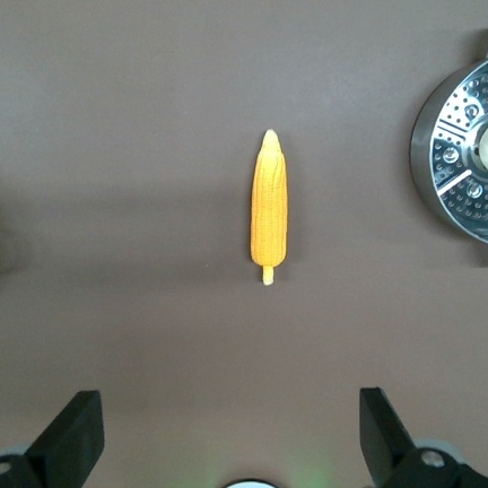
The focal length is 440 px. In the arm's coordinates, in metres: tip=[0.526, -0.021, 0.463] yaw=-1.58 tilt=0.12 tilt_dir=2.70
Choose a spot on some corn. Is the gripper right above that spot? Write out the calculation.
Corn: pixel (269, 211)
Where the gripper would land: (266, 211)
Offset right in the picture ≈ 0.004 m
Offset up in the picture ≈ -0.001 m
Picture right, in the arm's axes = (cos(yaw), sin(yaw)) = (cos(-1.58), sin(-1.58)) = (-0.009, -1.000)
Picture up, in the arm's axes = (-sin(yaw), cos(yaw)) = (1.000, -0.009)
Move = offset right × picture right + offset up × picture up = 0.004 × (-0.009, -1.000) + (-0.001) × (1.000, -0.009) = (-0.001, -0.004) m
Target = tip + move = (0.526, -0.021) + (-0.001, -0.004) = (0.525, -0.025) m
Length of the move = √((-0.001)² + (-0.004)²) = 0.004 m
Lined up (within 0.02 m)? 0.004 < 0.02, so yes
